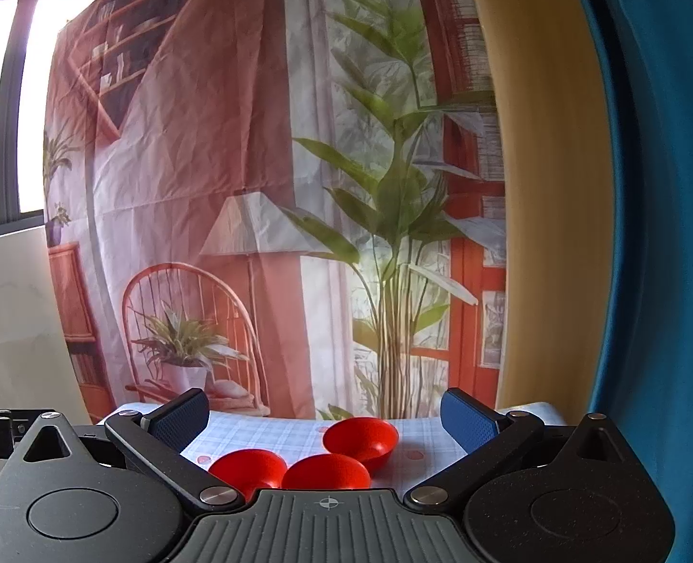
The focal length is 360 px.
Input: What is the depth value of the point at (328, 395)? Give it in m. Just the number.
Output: 0.744
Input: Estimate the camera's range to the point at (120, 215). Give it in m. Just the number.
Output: 0.749
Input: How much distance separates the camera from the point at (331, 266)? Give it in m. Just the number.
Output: 0.681
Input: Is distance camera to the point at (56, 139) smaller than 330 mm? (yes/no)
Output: no
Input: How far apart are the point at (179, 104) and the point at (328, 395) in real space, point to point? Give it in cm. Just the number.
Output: 73.0
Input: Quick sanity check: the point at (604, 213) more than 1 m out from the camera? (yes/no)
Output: no
